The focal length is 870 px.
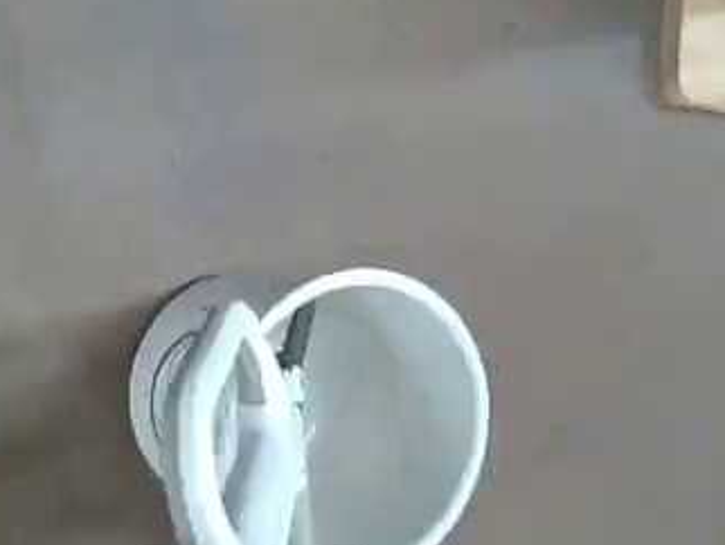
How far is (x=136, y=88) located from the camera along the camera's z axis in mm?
300

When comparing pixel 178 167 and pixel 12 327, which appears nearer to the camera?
pixel 12 327

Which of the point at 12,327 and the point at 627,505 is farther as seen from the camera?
the point at 627,505

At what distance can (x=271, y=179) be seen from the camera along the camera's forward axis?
32.9cm

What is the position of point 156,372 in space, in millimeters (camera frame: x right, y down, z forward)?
(-72, 35, 297)

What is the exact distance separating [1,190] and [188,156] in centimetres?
6.6

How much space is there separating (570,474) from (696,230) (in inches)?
5.67

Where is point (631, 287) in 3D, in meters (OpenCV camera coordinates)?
(0.132, 0.008, 0.439)

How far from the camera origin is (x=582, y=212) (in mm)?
418

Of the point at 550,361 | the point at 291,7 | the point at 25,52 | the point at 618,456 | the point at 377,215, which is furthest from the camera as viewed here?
the point at 618,456

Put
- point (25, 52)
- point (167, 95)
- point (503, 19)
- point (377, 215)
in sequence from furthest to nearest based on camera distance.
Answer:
point (503, 19) → point (377, 215) → point (167, 95) → point (25, 52)

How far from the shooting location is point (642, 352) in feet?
1.461

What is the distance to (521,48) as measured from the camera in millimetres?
393

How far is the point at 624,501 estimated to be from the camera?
0.444 m

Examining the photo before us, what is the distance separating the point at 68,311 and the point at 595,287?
9.86 inches

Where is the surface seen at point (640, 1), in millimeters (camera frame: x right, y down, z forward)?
(132, -129, 431)

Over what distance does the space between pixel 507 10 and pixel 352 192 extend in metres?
0.112

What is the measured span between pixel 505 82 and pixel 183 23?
14.8 centimetres

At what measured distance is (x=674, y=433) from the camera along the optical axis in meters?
0.462

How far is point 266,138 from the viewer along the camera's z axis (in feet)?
1.074

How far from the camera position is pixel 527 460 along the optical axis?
1.336 feet

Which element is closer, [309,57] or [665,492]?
[309,57]

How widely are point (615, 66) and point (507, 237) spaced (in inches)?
4.06
